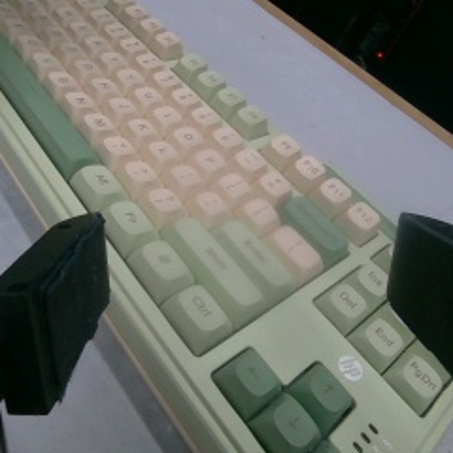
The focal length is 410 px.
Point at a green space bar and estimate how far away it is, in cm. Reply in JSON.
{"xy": [63, 142], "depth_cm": 18.3}
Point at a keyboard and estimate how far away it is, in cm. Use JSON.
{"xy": [285, 365], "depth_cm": 14.9}
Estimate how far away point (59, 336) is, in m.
0.071
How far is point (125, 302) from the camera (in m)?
0.149
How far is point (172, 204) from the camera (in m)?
0.175
